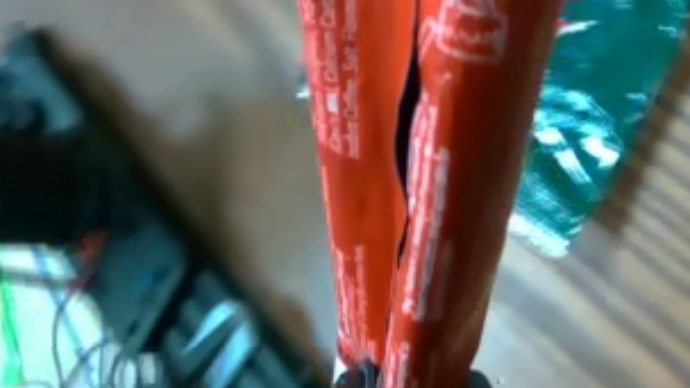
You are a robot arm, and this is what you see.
Q: What's the distance to the spot at pixel (291, 330) from the camera position?
A: 34.9 centimeters
Q: Which one is deeper in the image, the spot at pixel (500, 296) or the spot at pixel (461, 125)?
A: The spot at pixel (500, 296)
Q: Could you estimate how far the spot at pixel (212, 112) is from the camera?
A: 39.2 centimeters
